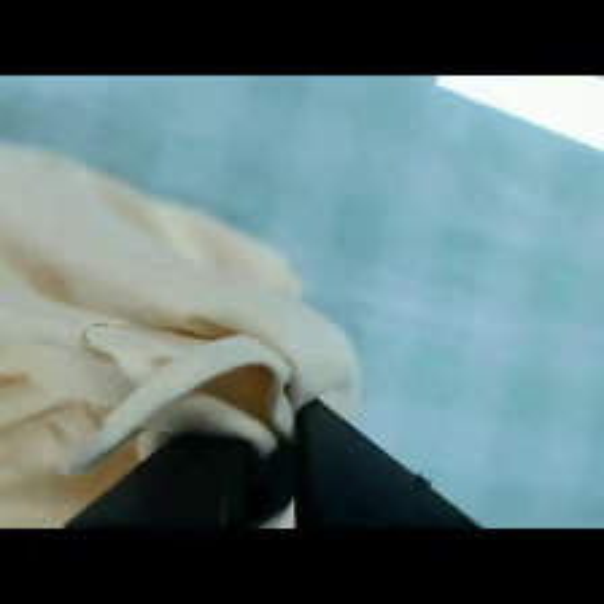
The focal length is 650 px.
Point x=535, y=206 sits 443 millimetres from the camera.
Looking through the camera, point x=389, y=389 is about 401 millimetres away.
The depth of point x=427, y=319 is 412 millimetres.
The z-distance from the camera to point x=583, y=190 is 456 millimetres.
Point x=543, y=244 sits 442 millimetres from the camera.
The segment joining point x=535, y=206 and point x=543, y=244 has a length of 26 millimetres.
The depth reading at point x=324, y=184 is 397 millimetres.
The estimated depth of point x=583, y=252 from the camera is 452 millimetres.
